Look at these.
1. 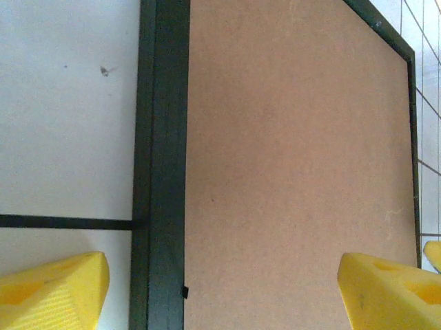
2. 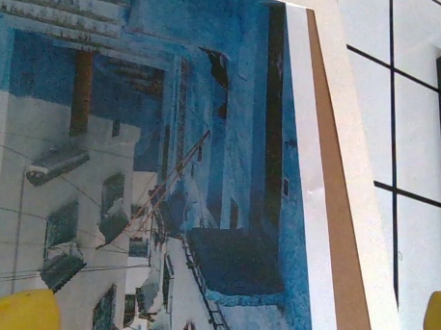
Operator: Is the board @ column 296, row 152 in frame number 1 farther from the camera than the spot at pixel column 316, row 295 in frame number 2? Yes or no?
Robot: no
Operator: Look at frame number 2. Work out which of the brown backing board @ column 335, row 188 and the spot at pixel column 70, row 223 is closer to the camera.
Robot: the spot at pixel column 70, row 223
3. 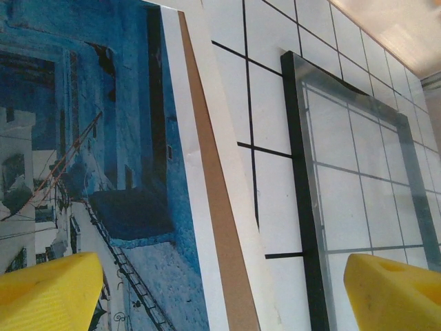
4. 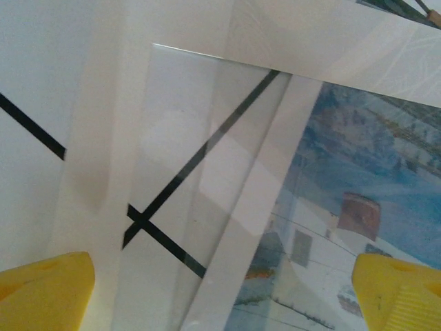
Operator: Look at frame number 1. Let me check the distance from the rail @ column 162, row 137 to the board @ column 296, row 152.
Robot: 99 mm
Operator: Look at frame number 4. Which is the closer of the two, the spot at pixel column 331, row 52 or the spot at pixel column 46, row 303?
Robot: the spot at pixel column 46, row 303
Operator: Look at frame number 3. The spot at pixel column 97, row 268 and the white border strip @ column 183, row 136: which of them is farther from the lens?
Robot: the white border strip @ column 183, row 136
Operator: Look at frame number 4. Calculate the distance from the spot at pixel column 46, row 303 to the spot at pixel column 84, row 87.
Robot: 77 mm
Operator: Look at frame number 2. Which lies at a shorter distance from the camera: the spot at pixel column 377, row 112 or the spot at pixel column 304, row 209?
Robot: the spot at pixel column 304, row 209
